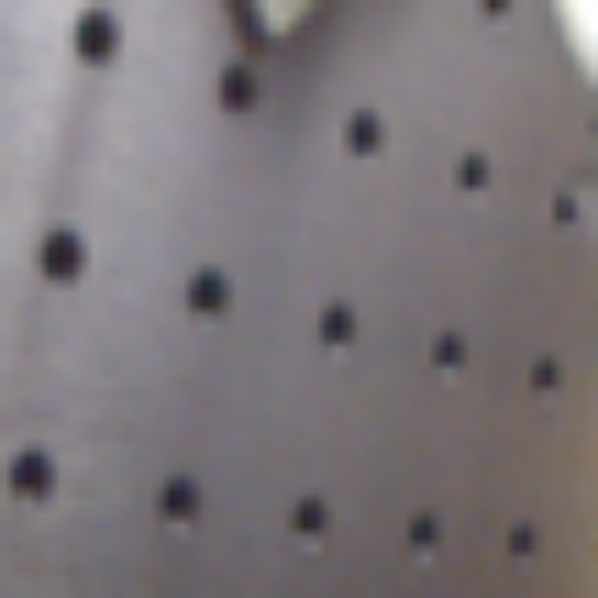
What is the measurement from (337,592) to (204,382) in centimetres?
3.9

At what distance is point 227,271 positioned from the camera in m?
0.18

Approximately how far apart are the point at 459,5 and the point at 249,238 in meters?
0.05

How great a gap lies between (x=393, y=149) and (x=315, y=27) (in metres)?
0.02

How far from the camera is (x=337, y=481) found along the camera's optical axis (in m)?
0.20

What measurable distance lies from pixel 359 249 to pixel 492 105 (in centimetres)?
3.5

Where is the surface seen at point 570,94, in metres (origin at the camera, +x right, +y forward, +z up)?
(0.052, 0.219, 0.030)

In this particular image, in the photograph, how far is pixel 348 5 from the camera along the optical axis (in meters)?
0.19

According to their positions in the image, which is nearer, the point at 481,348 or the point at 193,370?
the point at 193,370

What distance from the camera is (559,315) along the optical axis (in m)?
0.22

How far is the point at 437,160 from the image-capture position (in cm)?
20.3

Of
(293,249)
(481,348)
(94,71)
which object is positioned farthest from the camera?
(481,348)

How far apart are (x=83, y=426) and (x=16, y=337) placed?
0.01 m

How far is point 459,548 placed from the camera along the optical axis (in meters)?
0.21

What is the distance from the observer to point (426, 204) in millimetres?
203

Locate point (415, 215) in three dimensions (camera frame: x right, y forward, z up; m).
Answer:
(0.020, 0.202, 0.011)

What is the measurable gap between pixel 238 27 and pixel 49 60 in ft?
0.10

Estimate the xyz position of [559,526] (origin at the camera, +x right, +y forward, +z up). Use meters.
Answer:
(0.051, 0.227, -0.034)

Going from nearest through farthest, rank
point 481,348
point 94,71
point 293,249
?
point 94,71, point 293,249, point 481,348

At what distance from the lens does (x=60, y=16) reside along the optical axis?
16.5cm

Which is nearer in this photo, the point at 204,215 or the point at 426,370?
the point at 204,215

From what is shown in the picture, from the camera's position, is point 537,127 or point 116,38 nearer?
point 116,38

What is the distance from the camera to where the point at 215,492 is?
185 mm
